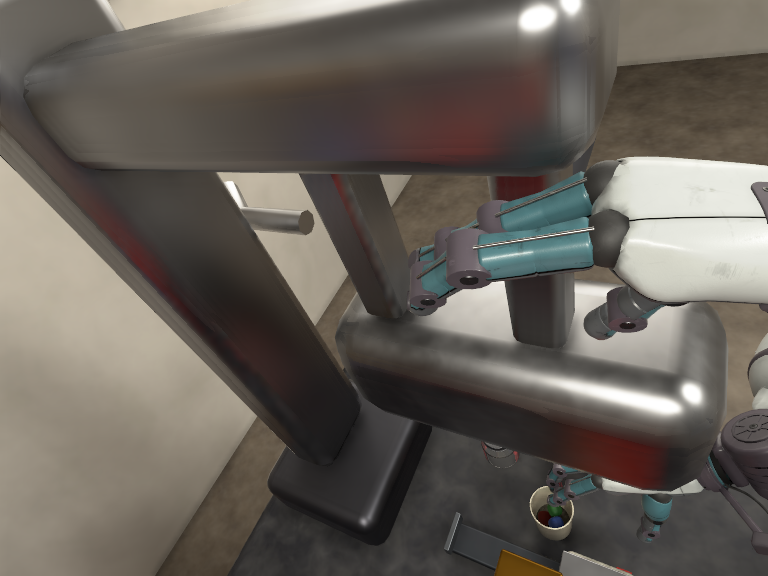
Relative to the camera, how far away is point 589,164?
305.1 centimetres

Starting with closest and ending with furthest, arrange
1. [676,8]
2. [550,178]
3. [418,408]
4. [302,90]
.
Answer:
[302,90], [550,178], [418,408], [676,8]

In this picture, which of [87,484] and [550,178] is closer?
[550,178]

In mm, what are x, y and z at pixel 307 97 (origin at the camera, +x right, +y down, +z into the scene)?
(-42, -104, 256)

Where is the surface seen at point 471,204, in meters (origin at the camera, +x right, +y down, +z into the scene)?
(0.585, -0.559, 3.128)

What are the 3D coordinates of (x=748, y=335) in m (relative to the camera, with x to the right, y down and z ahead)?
(1.544, 0.201, 1.982)

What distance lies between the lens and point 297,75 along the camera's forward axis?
25.0cm

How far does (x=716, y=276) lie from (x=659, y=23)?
4259 millimetres

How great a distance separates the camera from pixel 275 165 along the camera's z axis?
315 millimetres

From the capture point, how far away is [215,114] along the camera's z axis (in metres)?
0.298

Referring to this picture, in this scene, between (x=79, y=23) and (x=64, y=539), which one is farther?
(x=64, y=539)

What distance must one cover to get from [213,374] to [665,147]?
9.747ft

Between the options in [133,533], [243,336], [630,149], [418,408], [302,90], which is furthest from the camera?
[630,149]

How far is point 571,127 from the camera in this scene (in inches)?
8.44

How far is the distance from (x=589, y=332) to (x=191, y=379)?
2031mm

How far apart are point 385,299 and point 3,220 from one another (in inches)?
57.78

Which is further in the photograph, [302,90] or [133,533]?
[133,533]

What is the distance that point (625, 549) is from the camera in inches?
29.93

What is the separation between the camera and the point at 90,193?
0.450 metres

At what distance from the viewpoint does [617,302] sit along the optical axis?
29.9 cm

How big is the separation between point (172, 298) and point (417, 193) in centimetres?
297.3

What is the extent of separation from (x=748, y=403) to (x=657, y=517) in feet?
5.145

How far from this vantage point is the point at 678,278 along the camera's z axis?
184mm
